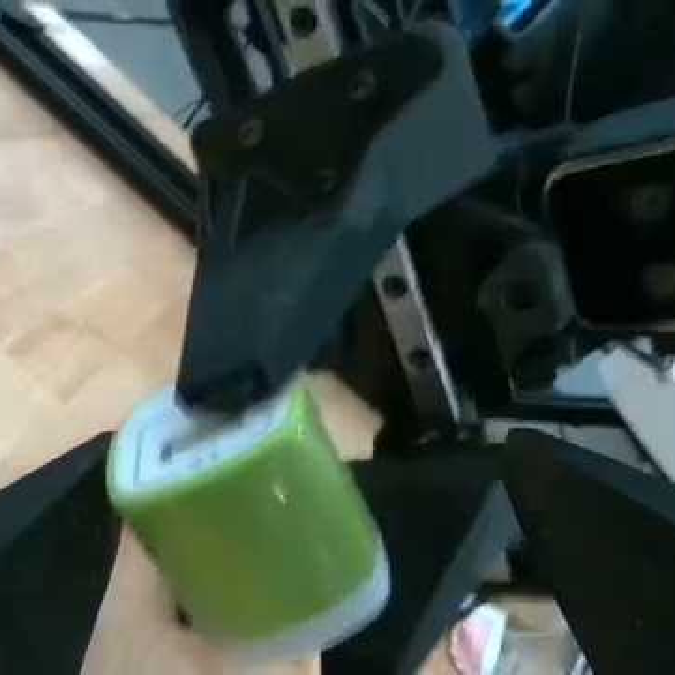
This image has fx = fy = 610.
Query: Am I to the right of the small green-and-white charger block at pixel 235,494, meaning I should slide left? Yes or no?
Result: yes
